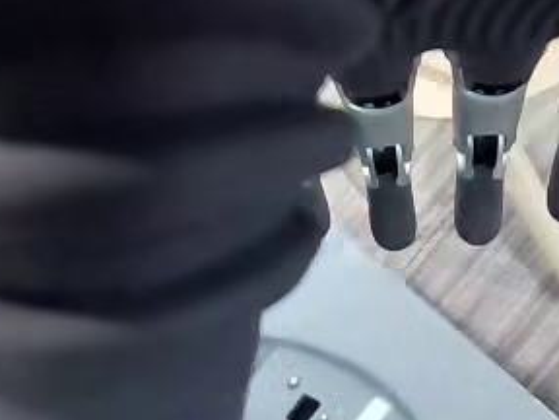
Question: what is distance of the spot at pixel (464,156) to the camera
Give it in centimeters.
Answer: ~16.3 centimeters

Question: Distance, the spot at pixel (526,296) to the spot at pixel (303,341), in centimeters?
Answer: ~51.7 centimeters

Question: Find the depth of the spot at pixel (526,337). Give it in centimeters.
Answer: ~67.9 centimeters

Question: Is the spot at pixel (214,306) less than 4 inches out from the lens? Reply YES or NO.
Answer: YES

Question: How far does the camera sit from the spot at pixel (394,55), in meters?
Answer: ~0.110 meters

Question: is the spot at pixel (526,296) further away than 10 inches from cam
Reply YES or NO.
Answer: YES

